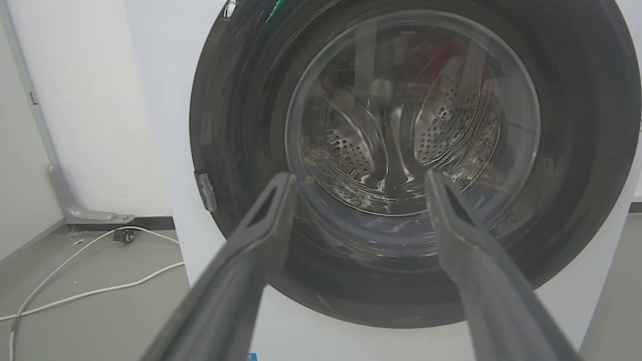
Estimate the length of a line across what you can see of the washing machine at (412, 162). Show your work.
Real size: about 55.2 cm
Edges: (163, 162), (638, 162)
Apparent size = 638 - 163 = 475 px
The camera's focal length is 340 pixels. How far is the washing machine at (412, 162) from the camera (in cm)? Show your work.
Depth = focal length * real size / apparent size = 340 * 55.2 / 475 = 39.5 cm
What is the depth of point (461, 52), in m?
0.380
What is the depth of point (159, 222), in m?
1.135
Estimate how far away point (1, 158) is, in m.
0.862
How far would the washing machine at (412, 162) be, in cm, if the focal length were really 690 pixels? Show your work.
Depth = focal length * real size / apparent size = 690 * 55.2 / 475 = 80.2 cm
